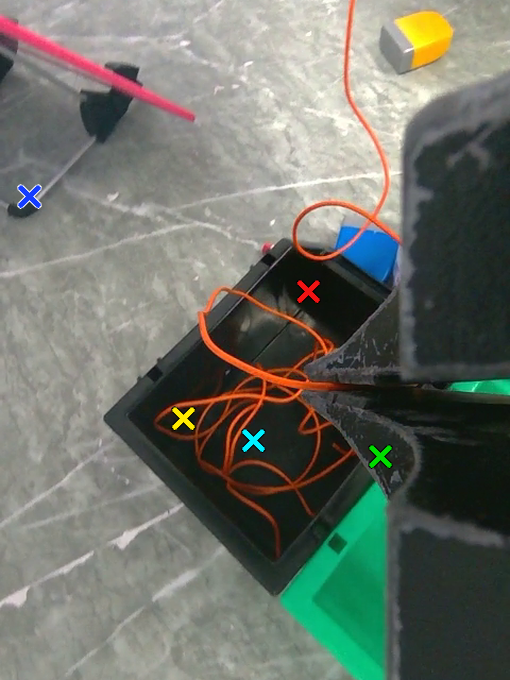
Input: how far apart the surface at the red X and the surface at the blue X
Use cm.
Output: Measured point to point, the surface at the red X and the surface at the blue X are 26.5 centimeters apart.
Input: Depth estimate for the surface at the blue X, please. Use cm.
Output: Seen from the camera, the surface at the blue X lies at a depth of 40.4 centimeters.
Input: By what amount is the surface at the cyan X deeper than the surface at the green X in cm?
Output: The depth gap between the surface at the green X and the farther surface at the cyan X is 21.1 centimeters.
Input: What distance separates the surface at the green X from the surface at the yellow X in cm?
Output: The straight-line distance between the surface at the green X and the surface at the yellow X is 21.5 centimeters.
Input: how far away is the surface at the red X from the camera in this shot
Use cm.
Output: The surface at the red X appears at a camera distance of 31.9 centimeters.
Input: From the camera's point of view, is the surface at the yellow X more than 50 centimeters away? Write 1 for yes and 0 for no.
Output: 0
